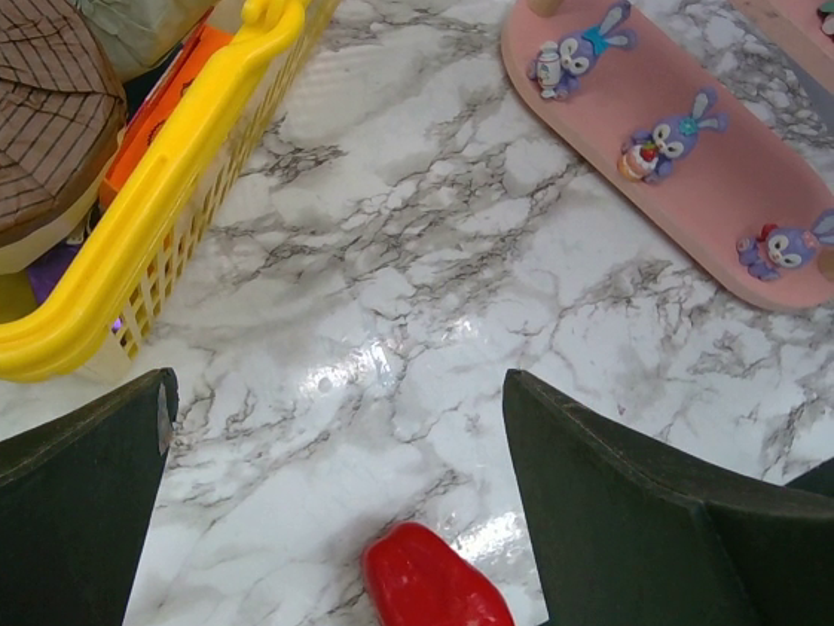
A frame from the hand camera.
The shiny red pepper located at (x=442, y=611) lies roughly 23.9 cm from the fingertips.
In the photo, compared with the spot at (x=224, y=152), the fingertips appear lower.
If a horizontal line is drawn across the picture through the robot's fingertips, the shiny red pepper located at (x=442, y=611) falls below it.
